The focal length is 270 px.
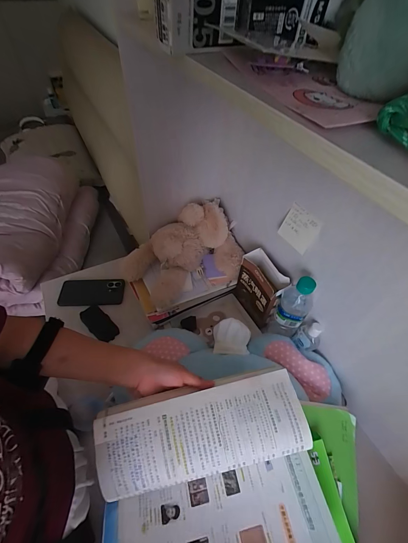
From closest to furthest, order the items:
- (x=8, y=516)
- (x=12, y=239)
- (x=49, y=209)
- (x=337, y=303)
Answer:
(x=8, y=516), (x=337, y=303), (x=12, y=239), (x=49, y=209)

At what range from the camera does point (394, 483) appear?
521 mm

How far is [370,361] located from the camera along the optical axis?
46.7 centimetres

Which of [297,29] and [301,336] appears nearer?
[297,29]

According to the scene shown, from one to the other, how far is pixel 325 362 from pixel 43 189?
3.687 ft

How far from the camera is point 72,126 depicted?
5.747 feet

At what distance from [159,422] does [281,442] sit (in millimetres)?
174

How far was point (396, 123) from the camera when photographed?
145 millimetres

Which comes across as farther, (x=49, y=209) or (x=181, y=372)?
(x=49, y=209)

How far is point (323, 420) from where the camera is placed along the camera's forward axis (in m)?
0.475

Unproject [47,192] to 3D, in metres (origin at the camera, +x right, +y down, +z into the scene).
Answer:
(-0.607, -0.308, 1.044)

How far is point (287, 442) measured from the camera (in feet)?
1.243

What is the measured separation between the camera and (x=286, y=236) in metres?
0.541

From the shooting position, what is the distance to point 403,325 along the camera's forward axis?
0.392 metres

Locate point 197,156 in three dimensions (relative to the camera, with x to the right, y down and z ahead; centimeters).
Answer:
(-2.3, -42.1, 98.8)

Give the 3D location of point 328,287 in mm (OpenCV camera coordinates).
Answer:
(241, 32, 521)

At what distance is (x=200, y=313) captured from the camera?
2.260ft

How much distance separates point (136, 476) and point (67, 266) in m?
0.872

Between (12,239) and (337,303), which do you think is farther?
(12,239)

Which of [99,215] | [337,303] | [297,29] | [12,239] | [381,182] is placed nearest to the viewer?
[381,182]

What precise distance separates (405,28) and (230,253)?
1.864 ft

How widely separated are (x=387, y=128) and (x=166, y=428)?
40.2 cm

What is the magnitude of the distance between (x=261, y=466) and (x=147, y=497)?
17.7cm
